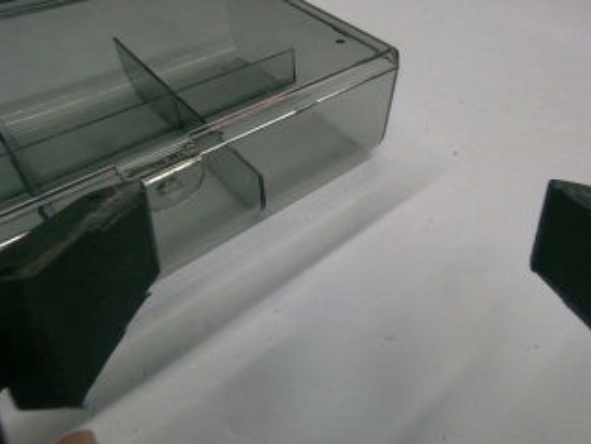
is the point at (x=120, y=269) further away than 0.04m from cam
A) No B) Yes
B
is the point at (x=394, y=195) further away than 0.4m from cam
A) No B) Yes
A
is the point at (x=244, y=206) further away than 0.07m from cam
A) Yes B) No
A
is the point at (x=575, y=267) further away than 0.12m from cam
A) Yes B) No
B
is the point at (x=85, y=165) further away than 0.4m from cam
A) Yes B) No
B
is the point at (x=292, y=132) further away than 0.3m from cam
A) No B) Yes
A
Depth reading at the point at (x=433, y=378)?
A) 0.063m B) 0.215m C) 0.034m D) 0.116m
D
